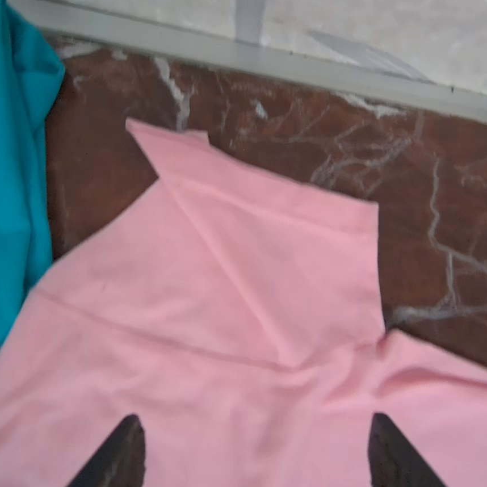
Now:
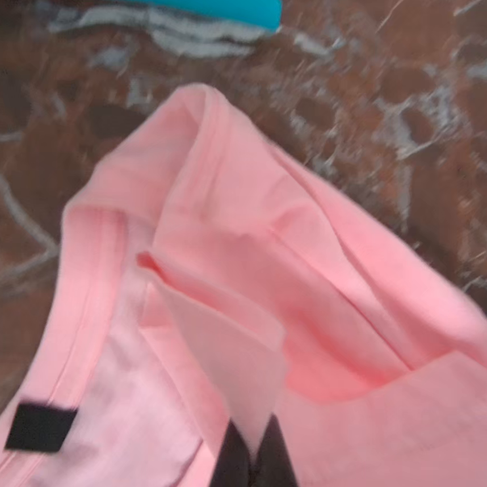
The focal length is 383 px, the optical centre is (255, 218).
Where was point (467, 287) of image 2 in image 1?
out of view
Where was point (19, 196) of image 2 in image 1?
out of view
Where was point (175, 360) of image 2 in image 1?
out of view
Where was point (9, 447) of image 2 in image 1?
out of view
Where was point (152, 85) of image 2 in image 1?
out of view
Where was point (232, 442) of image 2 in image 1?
on the gripper
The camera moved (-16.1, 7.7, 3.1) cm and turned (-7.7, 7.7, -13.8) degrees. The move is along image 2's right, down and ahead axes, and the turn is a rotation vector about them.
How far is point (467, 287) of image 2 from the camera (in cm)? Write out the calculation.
Same point in image 1: out of view, so can't triangulate
Depth ≈ 19.6 cm
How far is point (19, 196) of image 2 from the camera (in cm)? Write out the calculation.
Same point in image 1: out of view, so can't triangulate
Depth ≈ 15.4 cm
